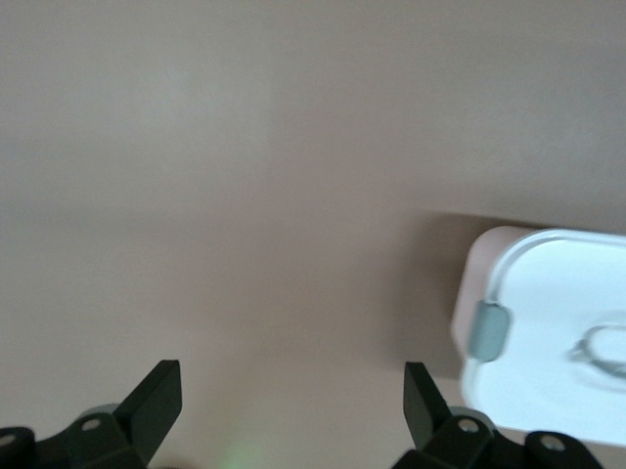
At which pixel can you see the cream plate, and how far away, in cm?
no cream plate in view
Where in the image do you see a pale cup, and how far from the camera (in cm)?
not in the image
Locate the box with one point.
x=548, y=337
